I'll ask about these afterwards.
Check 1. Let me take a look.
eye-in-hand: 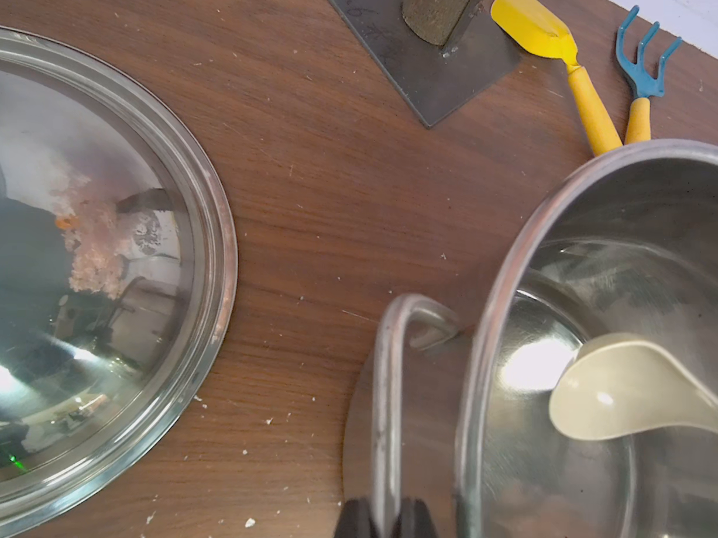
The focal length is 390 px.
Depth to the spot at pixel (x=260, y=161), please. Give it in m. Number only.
0.302
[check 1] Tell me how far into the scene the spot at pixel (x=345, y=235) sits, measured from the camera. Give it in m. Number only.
0.307
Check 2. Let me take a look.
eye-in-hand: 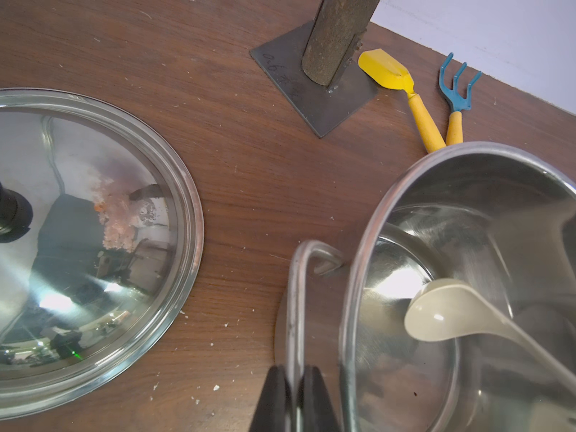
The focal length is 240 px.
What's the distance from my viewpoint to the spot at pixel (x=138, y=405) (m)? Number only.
0.205
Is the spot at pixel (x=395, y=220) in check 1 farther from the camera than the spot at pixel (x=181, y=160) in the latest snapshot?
yes
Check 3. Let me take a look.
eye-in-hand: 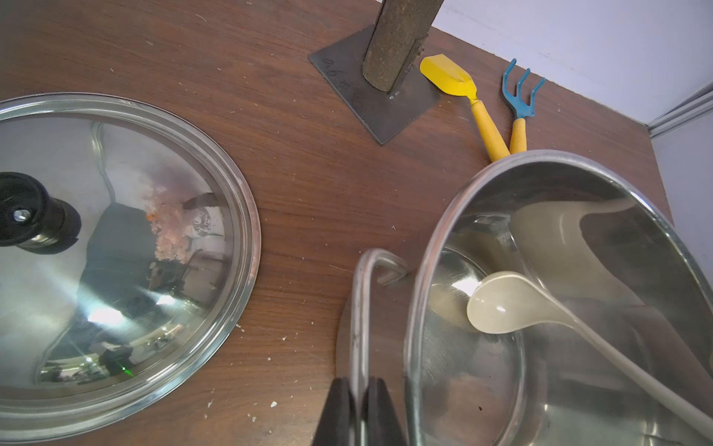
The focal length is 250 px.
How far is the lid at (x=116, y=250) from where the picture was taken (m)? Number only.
0.217
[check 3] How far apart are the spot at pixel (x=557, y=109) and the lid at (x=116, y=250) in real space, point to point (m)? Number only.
0.755
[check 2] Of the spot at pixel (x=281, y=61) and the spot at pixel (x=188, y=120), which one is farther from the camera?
spot at pixel (x=281, y=61)
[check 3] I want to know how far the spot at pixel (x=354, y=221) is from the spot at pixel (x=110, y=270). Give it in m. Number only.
0.235
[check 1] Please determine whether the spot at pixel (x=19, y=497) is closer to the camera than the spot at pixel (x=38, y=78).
yes
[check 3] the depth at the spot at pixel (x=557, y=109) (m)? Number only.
0.528
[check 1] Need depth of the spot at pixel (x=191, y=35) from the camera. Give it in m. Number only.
0.314
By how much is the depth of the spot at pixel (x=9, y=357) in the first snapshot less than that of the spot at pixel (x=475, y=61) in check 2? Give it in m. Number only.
0.292
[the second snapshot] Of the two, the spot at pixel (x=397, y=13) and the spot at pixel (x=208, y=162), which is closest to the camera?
spot at pixel (x=208, y=162)
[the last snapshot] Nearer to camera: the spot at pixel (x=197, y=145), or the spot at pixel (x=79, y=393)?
spot at pixel (x=79, y=393)
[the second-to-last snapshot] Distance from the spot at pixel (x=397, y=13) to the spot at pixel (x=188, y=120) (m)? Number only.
0.421
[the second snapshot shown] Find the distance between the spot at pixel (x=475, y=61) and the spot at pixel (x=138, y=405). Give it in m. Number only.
0.757
